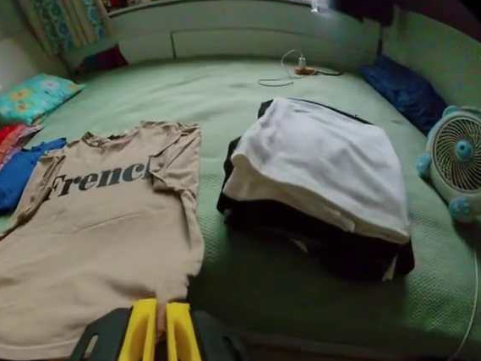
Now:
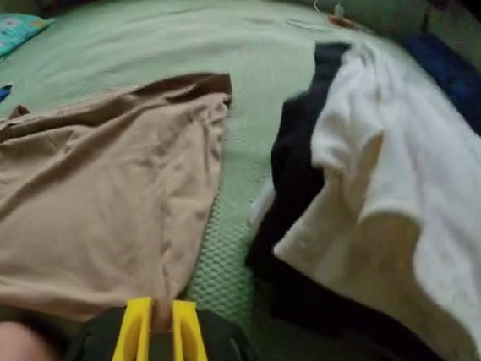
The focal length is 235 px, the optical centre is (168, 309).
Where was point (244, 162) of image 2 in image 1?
[220, 173]
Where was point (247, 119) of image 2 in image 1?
[221, 151]
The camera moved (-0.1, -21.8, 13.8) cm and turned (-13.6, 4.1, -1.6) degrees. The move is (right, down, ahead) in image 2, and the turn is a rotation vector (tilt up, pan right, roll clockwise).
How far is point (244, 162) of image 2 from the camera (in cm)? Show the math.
Same point in image 1: (220, 173)
Lens distortion: too large to triangulate
Estimated depth ≈ 24.8 cm
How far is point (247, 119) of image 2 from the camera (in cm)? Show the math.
Same point in image 1: (221, 151)
Lens distortion: too large to triangulate
Estimated depth ≈ 25.8 cm
